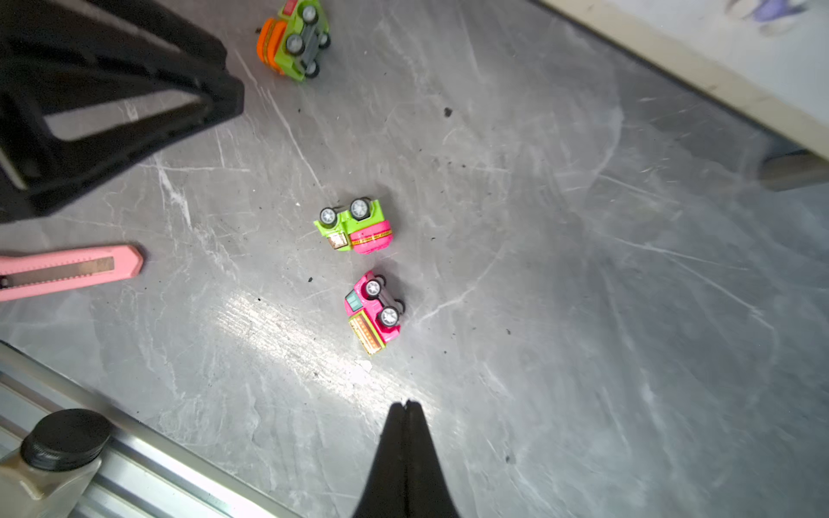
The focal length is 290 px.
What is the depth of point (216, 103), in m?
0.116
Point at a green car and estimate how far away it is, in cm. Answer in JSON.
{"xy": [295, 36], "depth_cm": 19.8}
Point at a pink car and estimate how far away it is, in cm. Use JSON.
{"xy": [375, 311], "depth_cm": 20.0}
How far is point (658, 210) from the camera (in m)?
0.221
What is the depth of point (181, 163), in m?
0.230
